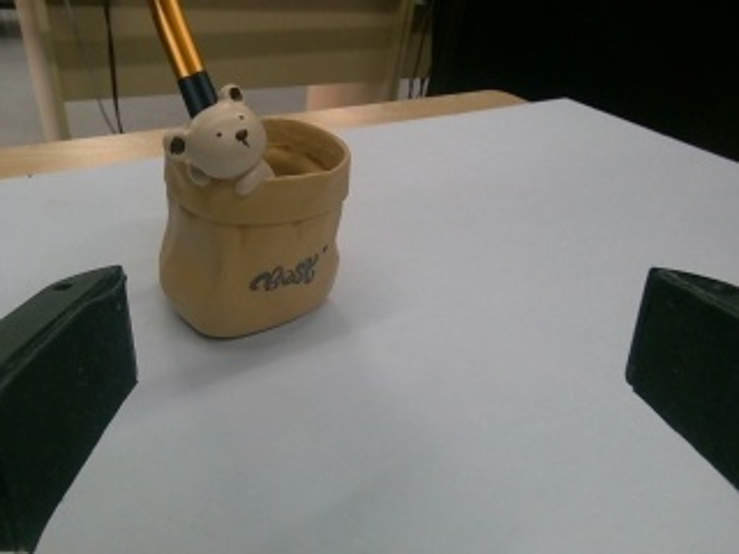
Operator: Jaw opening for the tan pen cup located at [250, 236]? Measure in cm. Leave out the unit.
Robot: 7.3
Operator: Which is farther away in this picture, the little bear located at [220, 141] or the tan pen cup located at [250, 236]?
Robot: tan pen cup
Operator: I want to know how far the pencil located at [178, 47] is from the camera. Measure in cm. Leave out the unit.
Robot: 21.5
